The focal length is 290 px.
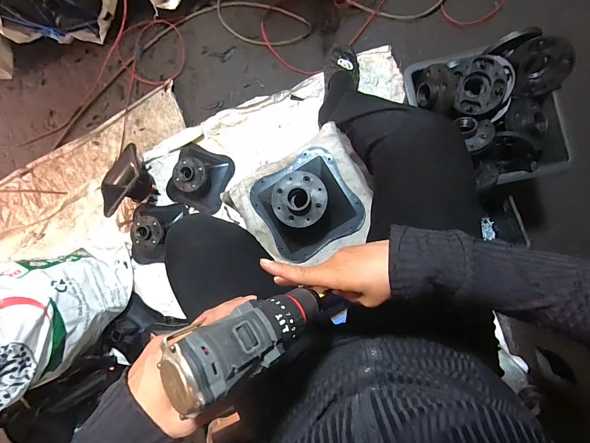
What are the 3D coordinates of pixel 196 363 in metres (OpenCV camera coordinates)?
(-0.065, 0.093, 0.191)

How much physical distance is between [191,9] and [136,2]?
20.6 centimetres

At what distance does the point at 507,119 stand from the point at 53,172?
126.5 cm

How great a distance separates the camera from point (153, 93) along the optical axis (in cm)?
91.9

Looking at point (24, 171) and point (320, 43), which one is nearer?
point (320, 43)

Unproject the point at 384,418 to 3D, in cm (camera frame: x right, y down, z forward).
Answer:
(6.9, 15.2, 22.4)

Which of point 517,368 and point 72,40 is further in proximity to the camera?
point 72,40

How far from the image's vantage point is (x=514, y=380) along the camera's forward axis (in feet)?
2.007

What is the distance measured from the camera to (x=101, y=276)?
0.812m

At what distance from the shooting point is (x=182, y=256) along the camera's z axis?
530 millimetres

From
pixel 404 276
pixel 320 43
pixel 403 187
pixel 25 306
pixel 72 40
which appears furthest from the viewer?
pixel 72 40

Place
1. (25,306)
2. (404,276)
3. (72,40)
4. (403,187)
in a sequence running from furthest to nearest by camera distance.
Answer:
(72,40) > (25,306) > (403,187) > (404,276)

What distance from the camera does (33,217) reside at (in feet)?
3.072

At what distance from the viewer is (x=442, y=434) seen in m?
0.211

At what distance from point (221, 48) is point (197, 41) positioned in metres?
0.081

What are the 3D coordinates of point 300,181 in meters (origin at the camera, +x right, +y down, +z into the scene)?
(0.009, -0.070, 0.504)

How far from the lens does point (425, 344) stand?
35.9 cm

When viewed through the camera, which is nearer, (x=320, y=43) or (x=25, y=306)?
(x=25, y=306)

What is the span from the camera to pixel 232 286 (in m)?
0.544

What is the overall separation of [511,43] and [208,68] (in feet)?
2.522

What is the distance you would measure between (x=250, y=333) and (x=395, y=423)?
126 mm

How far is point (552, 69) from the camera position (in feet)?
1.639

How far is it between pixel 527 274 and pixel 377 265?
127 mm
